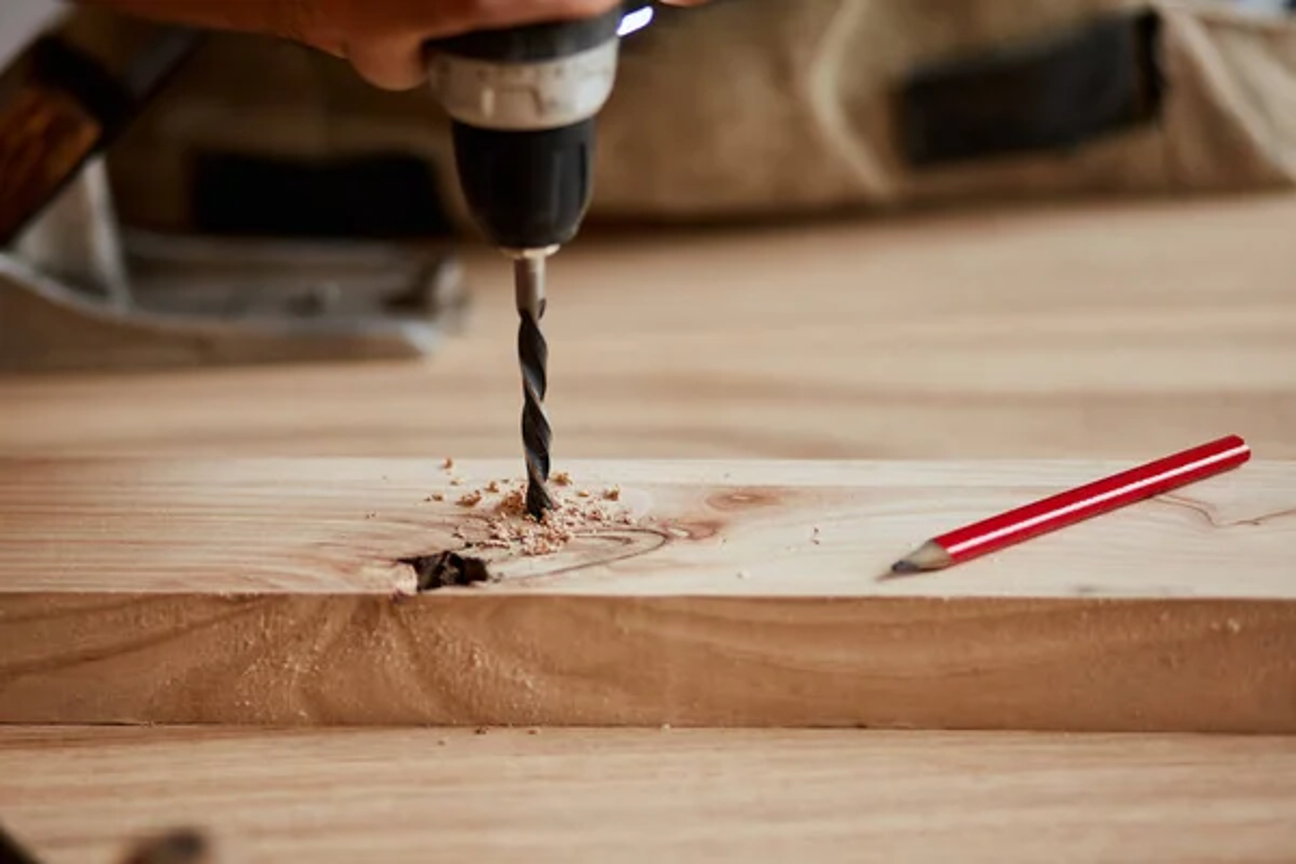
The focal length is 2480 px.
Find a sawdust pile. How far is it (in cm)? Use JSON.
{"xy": [551, 525], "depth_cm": 77.3}
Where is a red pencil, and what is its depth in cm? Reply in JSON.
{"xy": [1076, 504], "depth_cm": 76.8}
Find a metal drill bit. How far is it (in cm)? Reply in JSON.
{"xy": [534, 376], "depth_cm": 75.8}
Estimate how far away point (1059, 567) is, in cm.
74.4
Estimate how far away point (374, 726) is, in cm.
75.4
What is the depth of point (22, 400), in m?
0.977
